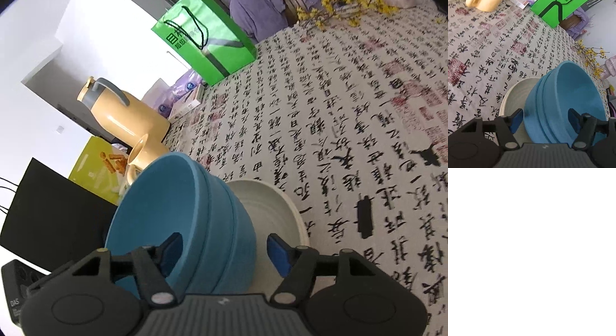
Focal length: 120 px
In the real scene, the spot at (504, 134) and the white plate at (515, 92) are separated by 13.8 centimetres, point to point.
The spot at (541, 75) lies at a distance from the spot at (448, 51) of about 25.2 centimetres.
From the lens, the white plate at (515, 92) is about 20.9 centimetres away.
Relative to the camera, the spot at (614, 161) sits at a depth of 3.7 centimetres.
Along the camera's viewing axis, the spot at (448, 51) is 18.4 centimetres out.
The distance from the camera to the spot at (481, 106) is 19.2 centimetres.
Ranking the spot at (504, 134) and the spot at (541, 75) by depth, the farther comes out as the spot at (541, 75).
